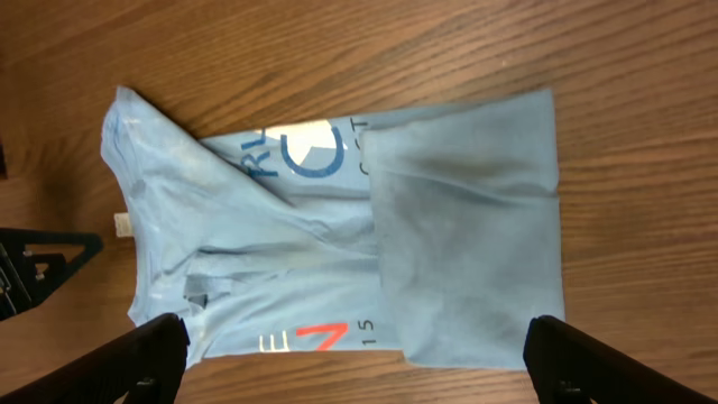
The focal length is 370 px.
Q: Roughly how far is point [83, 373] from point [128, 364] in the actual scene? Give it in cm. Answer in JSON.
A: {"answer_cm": 1.0}
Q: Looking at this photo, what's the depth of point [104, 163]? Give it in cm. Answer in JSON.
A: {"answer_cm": 39.4}
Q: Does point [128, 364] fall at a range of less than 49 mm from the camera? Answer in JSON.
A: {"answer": false}
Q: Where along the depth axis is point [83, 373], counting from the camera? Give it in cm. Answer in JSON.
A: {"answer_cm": 6.2}
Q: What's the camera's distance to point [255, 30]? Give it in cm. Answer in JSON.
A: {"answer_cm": 31.5}
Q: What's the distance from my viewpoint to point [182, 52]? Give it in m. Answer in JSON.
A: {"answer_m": 0.339}
